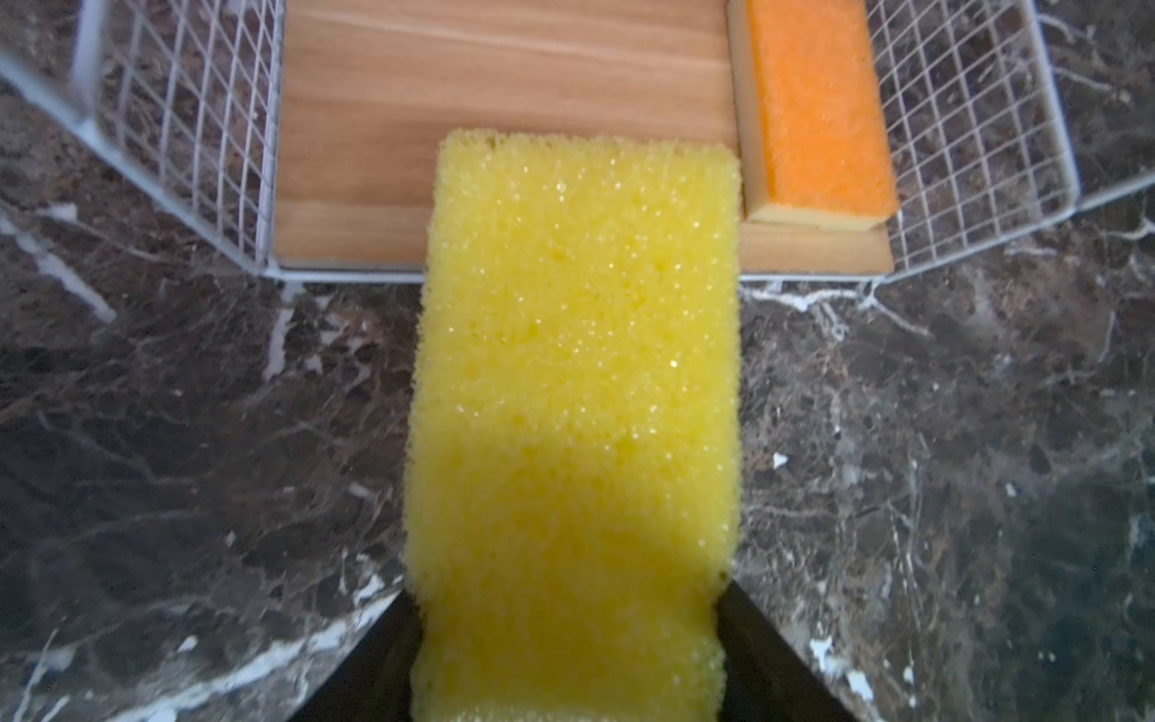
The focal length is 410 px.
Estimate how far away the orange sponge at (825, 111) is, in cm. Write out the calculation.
Physical size ≈ 7.3 cm
Endpoints: (738, 120), (880, 107)
Size in the image = √((880 - 738)² + (120 - 107)²) = 143 px
Depth = focal length · physical size / size in the image = 410 · 7.3 / 143 = 20.9 cm
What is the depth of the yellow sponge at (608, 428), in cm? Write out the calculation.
Physical size ≈ 6.7 cm
Endpoints: (411, 425), (737, 431)
Size in the image = √((737 - 411)² + (431 - 425)²) = 326 px
Depth = focal length · physical size / size in the image = 410 · 6.7 / 326 = 8.4 cm
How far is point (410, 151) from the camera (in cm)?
16.6
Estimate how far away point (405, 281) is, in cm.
16.6
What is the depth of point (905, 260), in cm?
21.1
